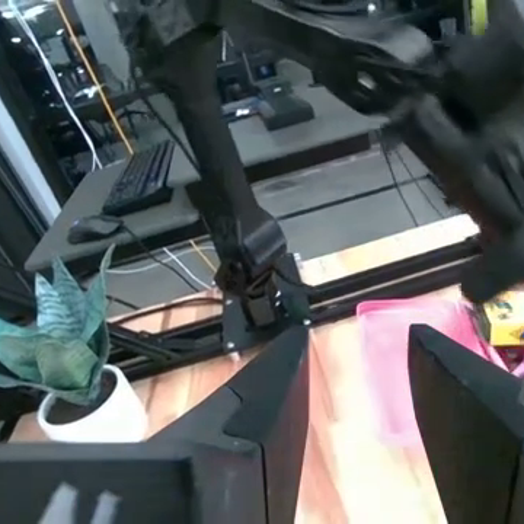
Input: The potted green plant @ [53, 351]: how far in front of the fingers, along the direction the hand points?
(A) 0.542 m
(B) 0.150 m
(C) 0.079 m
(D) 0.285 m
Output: (D)
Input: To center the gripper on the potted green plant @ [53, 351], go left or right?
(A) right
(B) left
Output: (B)
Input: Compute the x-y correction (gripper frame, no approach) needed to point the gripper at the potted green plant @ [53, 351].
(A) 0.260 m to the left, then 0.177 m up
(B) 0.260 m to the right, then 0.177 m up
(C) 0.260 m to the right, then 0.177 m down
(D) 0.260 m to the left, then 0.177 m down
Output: (D)
